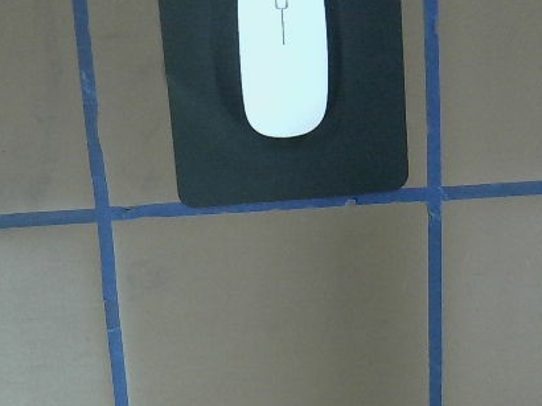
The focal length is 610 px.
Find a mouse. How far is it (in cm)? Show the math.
Pixel: (283, 54)
Edges: (240, 61), (329, 58)
Size in the image = sqrt((329 - 240)^2 + (61 - 58)^2) = 89 px
Physical size ≈ 5.9 cm
Depth = focal length * physical size / size in the image = 610 * 5.9 / 89 = 40.4 cm
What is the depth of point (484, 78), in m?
0.432
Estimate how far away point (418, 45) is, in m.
0.427
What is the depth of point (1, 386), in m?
0.459
